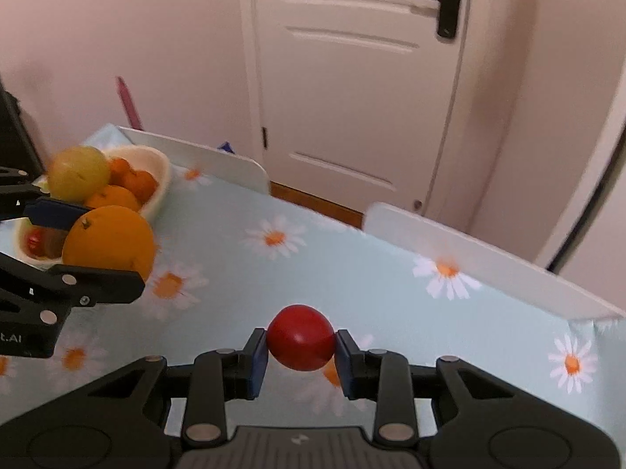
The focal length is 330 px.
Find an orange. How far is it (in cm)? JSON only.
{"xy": [111, 235], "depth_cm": 15.4}
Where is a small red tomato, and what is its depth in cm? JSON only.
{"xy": [299, 335], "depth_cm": 13.3}
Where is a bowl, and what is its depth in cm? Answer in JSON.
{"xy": [145, 158], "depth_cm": 34.7}
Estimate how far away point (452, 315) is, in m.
0.232
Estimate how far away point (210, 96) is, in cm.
110.3
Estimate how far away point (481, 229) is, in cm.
83.6
